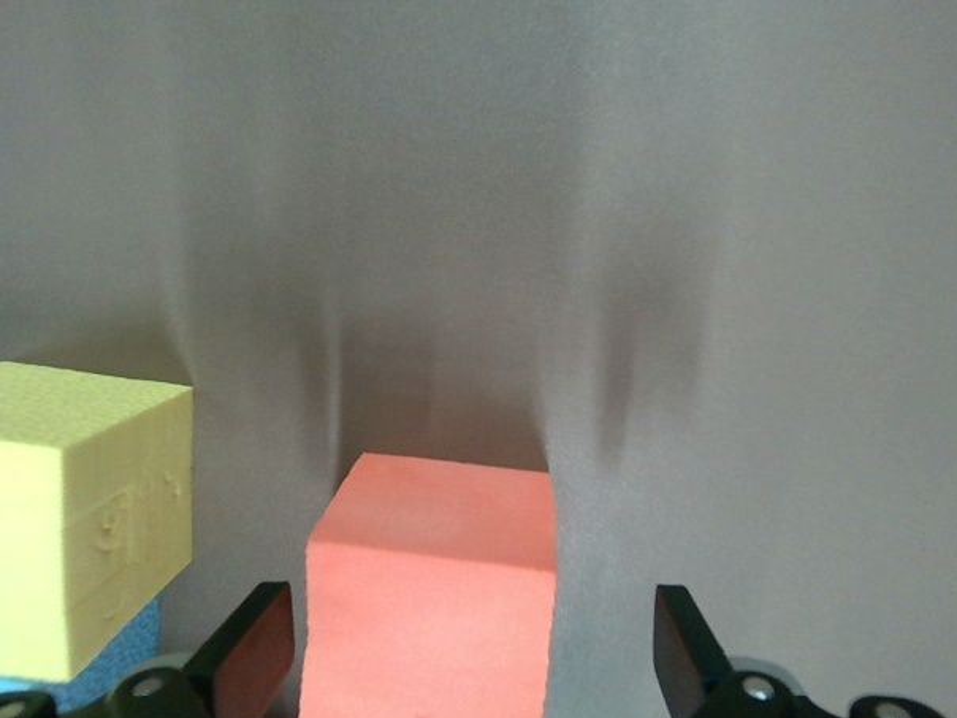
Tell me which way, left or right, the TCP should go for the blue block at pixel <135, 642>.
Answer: Left, as far as I can tell.
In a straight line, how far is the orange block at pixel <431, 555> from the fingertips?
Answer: 38 mm away.
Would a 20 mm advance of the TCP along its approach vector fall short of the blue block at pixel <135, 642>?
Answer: yes
